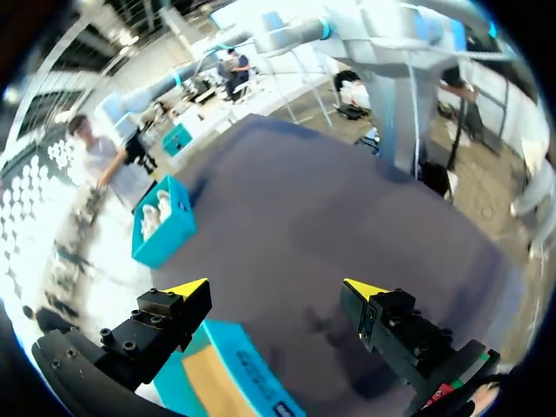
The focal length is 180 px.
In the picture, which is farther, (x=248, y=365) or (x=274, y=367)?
(x=274, y=367)

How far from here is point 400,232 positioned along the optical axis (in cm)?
38.5

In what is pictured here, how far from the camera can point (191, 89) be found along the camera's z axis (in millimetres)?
4594

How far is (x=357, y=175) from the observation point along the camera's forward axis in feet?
1.73

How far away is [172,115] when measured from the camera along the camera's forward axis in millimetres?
3566

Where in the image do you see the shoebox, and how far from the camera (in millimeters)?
[174, 229], 613 millimeters

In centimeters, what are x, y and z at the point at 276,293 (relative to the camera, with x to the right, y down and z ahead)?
(0.1, 20.3, 43.3)

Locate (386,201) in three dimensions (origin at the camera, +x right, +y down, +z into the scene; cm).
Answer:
(30.3, -2.9, 44.3)

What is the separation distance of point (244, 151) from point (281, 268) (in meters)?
0.62

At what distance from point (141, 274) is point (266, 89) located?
13.605 ft

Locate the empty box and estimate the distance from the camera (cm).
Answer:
(248, 358), 30.8 cm

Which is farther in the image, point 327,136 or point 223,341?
point 327,136

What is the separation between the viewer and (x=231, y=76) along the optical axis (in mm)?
3072

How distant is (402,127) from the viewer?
0.60m

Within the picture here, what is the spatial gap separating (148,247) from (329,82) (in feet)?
12.47

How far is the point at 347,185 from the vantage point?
0.52 meters

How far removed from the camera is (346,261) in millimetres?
410

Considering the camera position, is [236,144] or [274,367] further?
[236,144]

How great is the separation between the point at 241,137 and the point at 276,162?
40.1 cm
